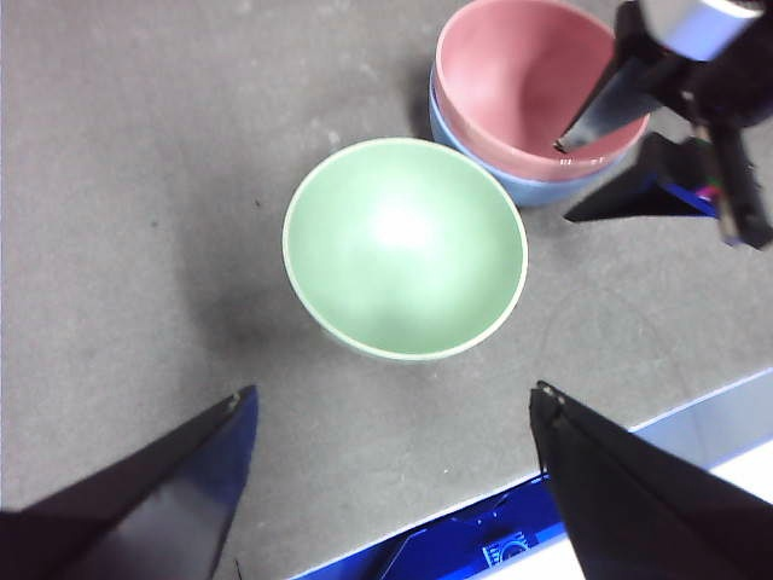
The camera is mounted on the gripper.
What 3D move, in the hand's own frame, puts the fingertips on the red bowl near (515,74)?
0.095m to the right, 0.080m up, 0.353m forward
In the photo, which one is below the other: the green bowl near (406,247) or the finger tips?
the finger tips
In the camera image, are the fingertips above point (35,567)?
yes
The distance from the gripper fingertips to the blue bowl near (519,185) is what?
0.262m
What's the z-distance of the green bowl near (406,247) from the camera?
0.397m
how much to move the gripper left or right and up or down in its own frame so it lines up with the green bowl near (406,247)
0.008m to the right, 0.038m down
